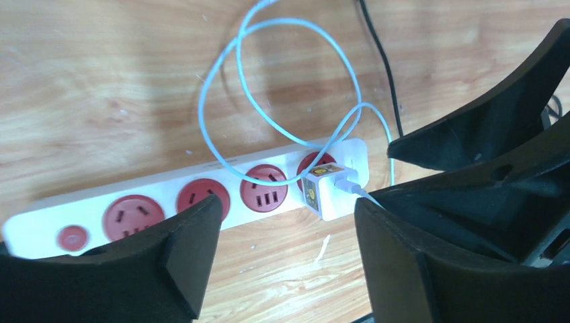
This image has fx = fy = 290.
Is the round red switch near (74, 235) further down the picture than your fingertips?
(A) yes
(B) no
(A)
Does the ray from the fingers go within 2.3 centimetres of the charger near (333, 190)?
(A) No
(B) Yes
(A)
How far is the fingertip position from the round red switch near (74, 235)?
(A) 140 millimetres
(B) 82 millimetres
(A)
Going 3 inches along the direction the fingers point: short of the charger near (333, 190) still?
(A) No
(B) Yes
(A)
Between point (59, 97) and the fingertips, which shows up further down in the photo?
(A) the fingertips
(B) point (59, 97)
(A)
